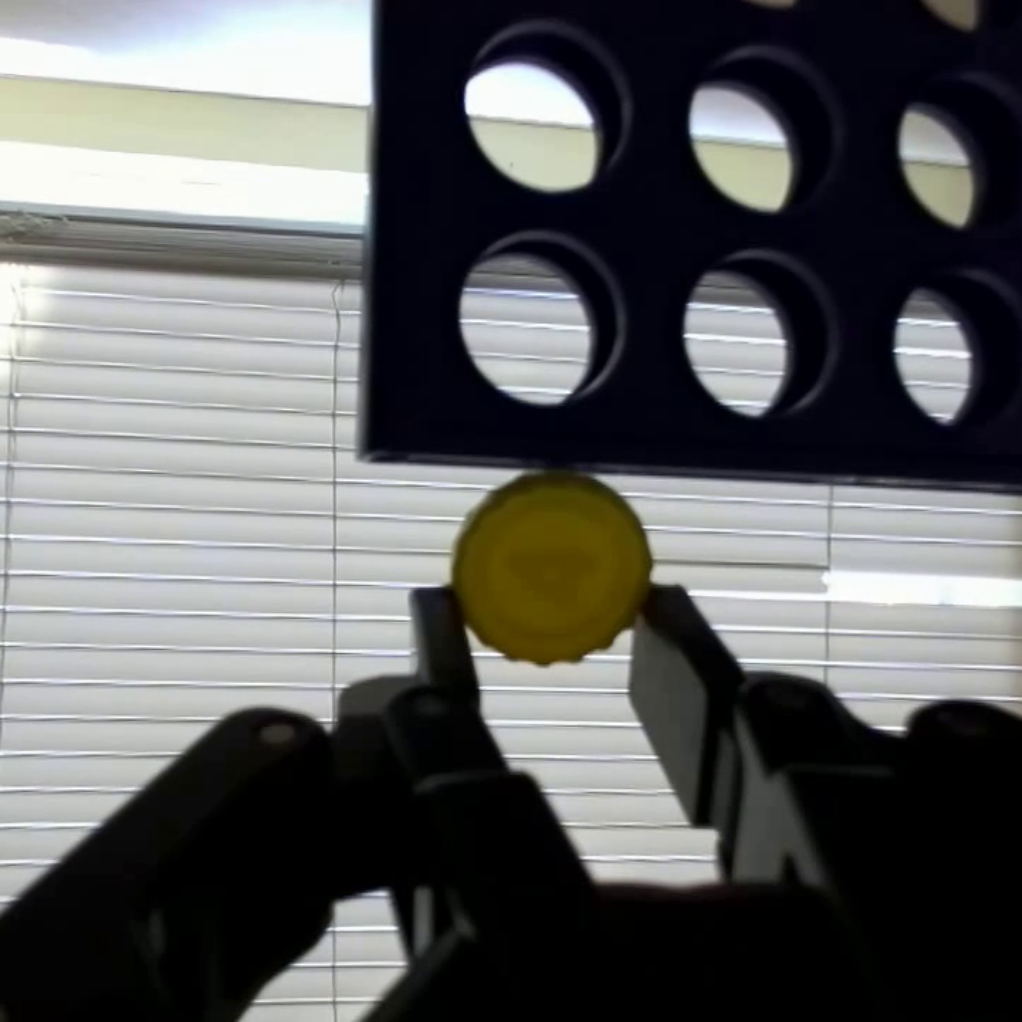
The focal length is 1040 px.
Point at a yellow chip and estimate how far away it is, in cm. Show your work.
Pixel: (551, 559)
Edges: (460, 602), (645, 531)
Span in the image = sqrt((645 - 460)^2 + (602 - 531)^2) = 198 px
Actual span ≈ 3.0 cm
Depth = focal length * actual span / span in the image = 1040 * 3.0 / 198 = 15.8 cm
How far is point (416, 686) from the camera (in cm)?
12.7
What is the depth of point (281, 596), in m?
0.629
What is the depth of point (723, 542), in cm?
66.3
